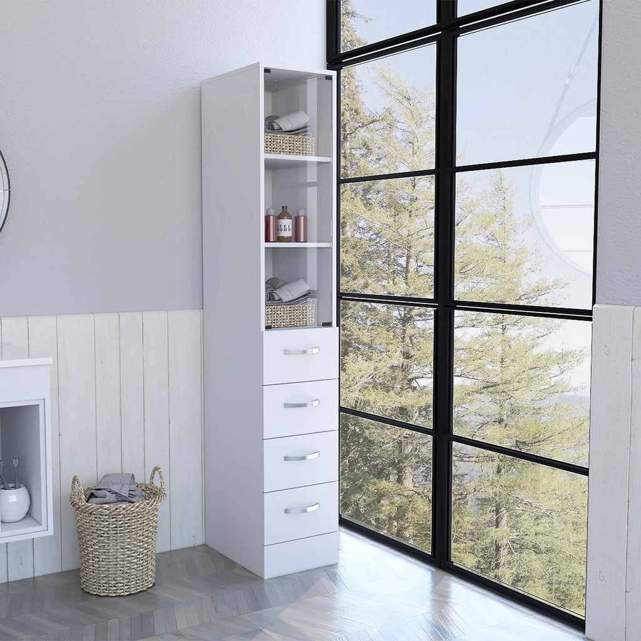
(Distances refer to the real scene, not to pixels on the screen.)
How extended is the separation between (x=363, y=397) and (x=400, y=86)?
1287 mm

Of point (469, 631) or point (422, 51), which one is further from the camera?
point (422, 51)

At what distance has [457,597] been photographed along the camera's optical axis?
8.89 feet

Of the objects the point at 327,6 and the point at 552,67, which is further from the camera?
the point at 327,6

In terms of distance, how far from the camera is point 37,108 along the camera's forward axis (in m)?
2.82

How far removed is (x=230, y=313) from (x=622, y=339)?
144cm

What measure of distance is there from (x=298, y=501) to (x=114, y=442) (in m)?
0.76

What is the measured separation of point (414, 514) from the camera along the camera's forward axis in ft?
10.2

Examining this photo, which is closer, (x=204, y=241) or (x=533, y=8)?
(x=533, y=8)

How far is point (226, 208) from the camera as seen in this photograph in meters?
3.01

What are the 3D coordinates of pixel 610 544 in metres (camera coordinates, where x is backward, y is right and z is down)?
(-2.30, 0.85, 0.66)

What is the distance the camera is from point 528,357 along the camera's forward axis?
2.58 meters

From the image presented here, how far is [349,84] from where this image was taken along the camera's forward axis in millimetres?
3355

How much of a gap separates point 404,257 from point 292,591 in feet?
4.35

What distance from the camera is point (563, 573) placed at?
2.53 meters

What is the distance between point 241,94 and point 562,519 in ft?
6.07

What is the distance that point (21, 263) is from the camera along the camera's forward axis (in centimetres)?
283

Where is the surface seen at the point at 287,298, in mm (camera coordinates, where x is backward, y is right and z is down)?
(-2934, -123, -81)

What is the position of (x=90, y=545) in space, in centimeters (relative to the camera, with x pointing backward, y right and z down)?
(-275, -81, 79)

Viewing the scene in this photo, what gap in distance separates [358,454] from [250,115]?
149 centimetres

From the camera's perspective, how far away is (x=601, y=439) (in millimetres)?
2314
